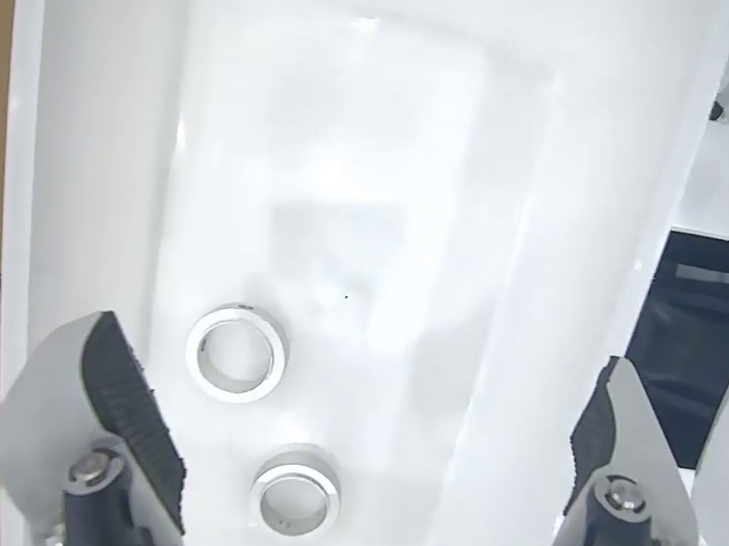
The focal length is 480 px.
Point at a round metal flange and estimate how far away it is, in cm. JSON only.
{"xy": [237, 348], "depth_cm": 24.5}
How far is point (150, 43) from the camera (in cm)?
21.1
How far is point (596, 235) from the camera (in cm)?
23.6
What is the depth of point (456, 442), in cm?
26.5
